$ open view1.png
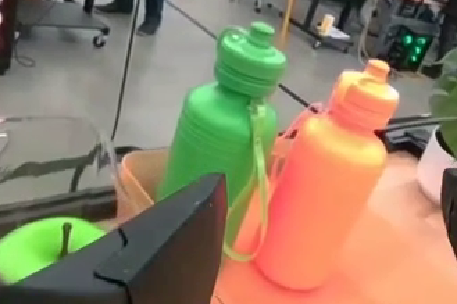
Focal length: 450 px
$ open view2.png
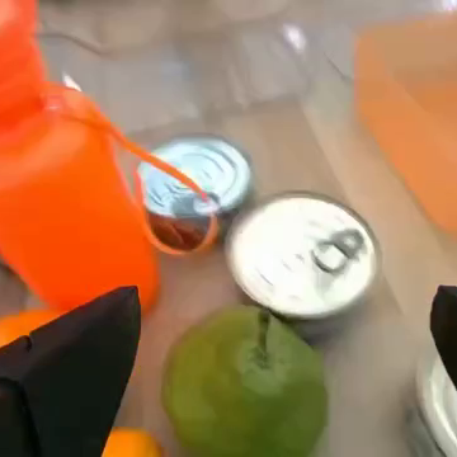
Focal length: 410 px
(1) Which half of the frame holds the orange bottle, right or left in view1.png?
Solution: right
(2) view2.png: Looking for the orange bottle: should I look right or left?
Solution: left
